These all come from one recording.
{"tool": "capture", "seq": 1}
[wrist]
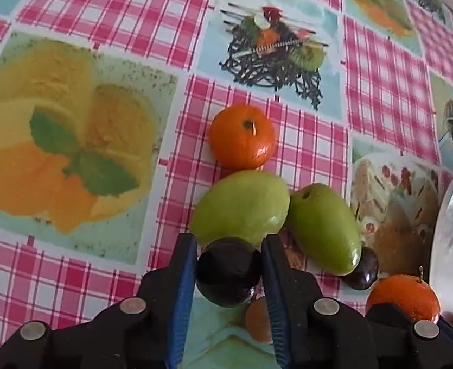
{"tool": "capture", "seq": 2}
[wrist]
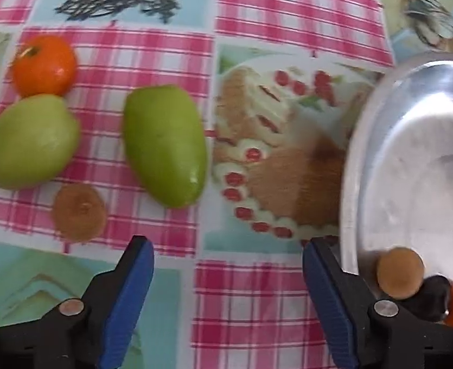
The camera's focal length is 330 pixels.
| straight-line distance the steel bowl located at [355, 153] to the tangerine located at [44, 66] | 15.1 cm. |
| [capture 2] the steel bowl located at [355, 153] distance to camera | 14.1 cm. |
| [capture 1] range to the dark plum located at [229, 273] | 11.6 cm. |
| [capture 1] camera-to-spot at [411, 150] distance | 26.3 cm. |
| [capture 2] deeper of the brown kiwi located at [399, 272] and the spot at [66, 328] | The brown kiwi located at [399, 272]. |
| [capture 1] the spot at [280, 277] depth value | 9.4 cm. |
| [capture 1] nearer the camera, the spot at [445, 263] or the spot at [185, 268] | The spot at [185, 268]. |
